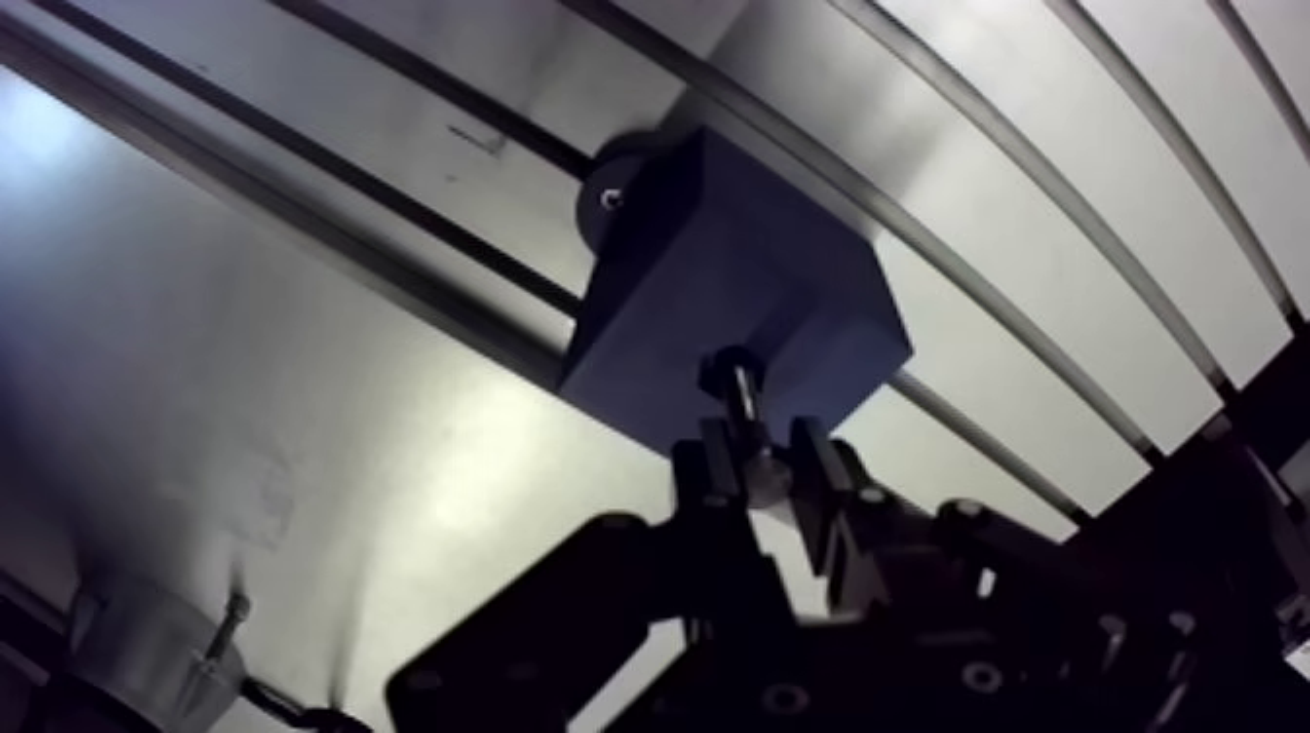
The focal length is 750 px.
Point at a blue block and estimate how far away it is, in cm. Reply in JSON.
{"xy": [733, 268], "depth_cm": 18.9}
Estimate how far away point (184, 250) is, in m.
0.271
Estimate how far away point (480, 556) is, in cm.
36.0
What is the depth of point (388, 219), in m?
0.270
